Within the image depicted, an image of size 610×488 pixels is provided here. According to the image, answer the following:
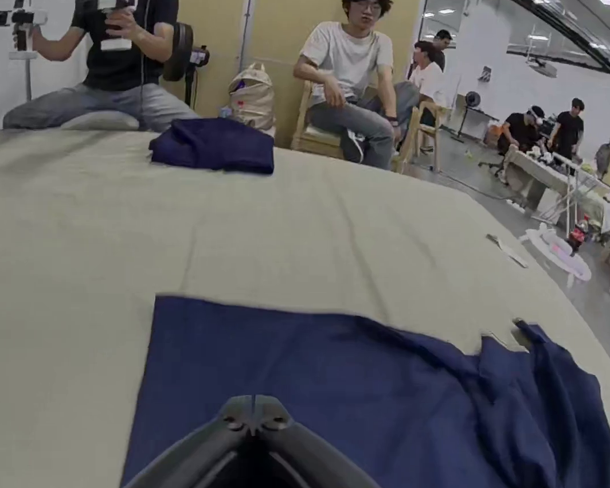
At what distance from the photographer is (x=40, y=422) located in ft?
0.643

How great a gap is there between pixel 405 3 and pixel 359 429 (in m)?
2.072

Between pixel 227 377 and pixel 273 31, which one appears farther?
pixel 273 31

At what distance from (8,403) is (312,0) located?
213.3 cm

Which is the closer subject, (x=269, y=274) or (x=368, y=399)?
(x=368, y=399)

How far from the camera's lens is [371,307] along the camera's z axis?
455 millimetres

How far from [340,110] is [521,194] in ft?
11.534

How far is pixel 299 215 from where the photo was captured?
0.644m

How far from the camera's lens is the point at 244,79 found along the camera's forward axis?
1698 millimetres

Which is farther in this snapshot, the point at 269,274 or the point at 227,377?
the point at 269,274

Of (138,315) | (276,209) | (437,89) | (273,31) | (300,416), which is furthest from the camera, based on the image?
(437,89)

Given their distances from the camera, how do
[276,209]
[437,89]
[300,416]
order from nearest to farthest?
[300,416] < [276,209] < [437,89]

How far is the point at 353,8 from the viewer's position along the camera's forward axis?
1353 mm

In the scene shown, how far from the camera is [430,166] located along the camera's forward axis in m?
3.434

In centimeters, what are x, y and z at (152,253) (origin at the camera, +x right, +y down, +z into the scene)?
(-22.3, 1.2, 44.4)

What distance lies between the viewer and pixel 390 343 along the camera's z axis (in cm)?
38.4

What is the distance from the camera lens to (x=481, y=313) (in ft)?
1.667

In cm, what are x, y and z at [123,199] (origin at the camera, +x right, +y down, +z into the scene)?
(-34.6, -8.9, 55.7)

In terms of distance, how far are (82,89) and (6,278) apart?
3.602 ft

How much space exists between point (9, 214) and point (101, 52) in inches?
36.52

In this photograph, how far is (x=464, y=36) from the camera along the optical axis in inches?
237.52

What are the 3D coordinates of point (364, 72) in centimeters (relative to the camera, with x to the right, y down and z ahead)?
(32.9, -87.9, 153.3)

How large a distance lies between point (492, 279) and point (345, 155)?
3.130 feet
